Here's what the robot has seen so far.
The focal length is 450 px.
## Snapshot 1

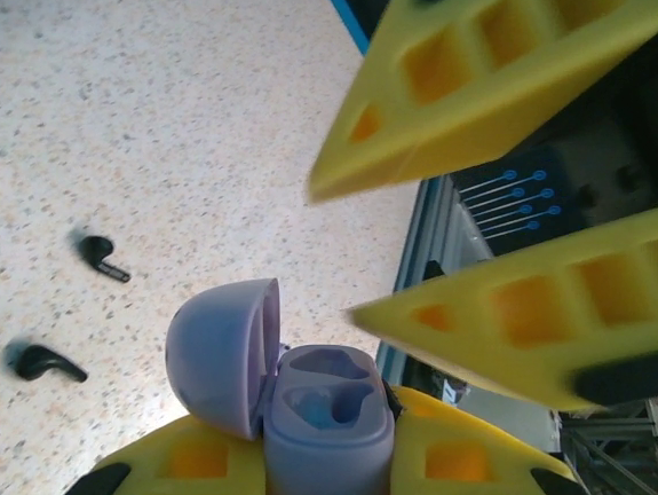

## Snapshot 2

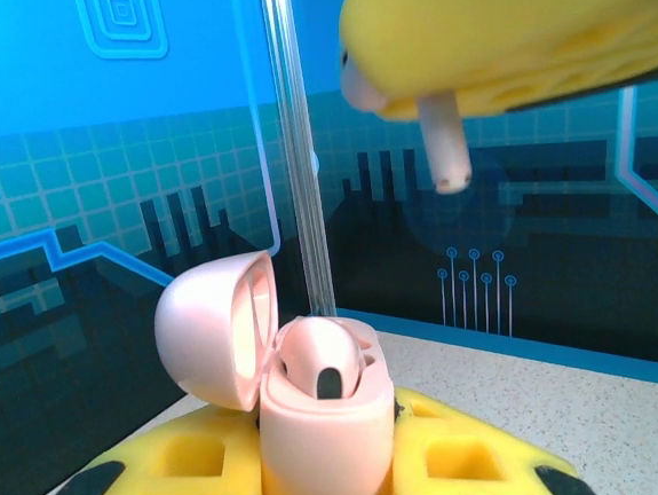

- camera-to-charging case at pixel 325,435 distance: 56 mm
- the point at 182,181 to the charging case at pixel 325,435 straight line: 640 mm
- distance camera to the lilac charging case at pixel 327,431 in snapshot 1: 62 mm
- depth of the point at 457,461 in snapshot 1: 67 mm
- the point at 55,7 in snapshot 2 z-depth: 499 mm
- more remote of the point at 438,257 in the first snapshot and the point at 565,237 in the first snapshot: the point at 438,257 in the first snapshot
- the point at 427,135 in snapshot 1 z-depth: 74 mm
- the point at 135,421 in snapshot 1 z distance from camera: 232 mm
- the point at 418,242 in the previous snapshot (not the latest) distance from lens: 582 mm
